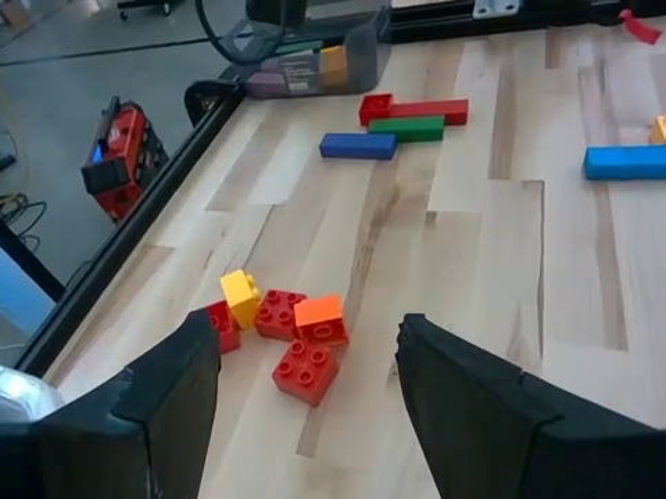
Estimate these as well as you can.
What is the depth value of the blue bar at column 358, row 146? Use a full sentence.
Along the camera's viewing axis, the blue bar at column 358, row 146 is 44.9 cm out.
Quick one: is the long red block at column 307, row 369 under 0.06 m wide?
Yes
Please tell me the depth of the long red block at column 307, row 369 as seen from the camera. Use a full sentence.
Looking through the camera, the long red block at column 307, row 369 is about 29.3 cm away.
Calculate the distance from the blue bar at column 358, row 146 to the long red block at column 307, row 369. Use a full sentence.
Going straight from the blue bar at column 358, row 146 to the long red block at column 307, row 369 covers 24.9 cm.
